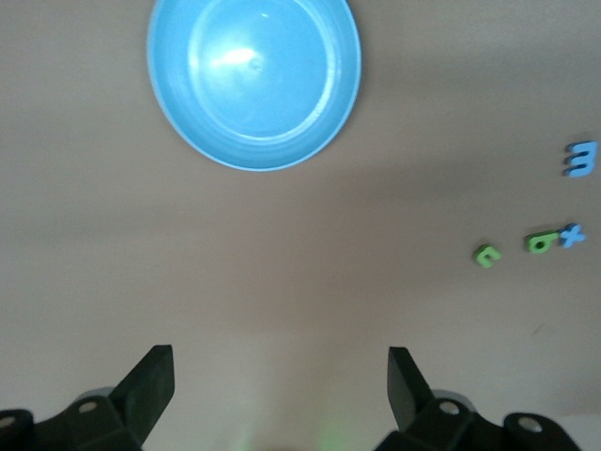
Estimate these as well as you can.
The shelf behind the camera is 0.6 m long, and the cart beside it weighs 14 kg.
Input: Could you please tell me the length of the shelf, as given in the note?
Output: 0.6 m
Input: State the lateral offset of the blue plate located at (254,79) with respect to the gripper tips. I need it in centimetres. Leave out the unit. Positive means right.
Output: -4.0
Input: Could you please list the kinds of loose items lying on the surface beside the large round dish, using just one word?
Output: Letters
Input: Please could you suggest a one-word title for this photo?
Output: Tabletop
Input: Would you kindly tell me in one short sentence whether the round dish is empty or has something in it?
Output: The round dish is empty.
